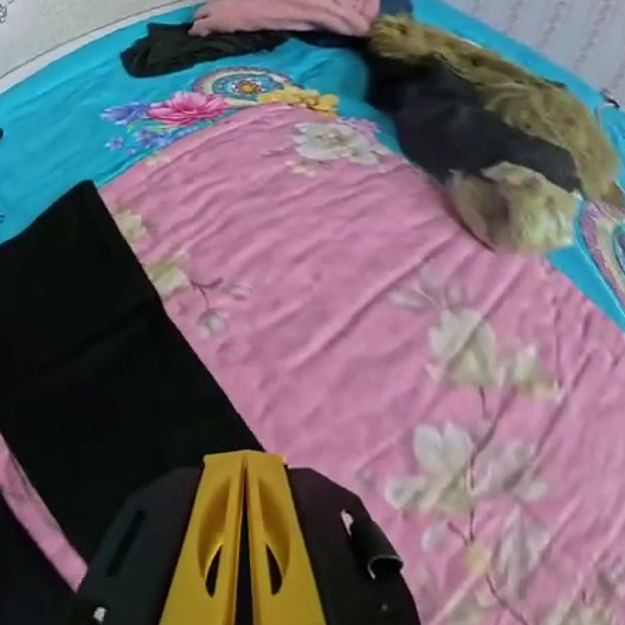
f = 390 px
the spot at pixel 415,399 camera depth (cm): 33.4
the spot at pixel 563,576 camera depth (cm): 27.4
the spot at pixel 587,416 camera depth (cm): 35.8
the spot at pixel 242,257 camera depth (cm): 39.1
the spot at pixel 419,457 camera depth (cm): 30.8
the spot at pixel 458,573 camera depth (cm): 26.5
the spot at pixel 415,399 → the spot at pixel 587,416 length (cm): 20.2
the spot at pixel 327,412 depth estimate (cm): 31.5
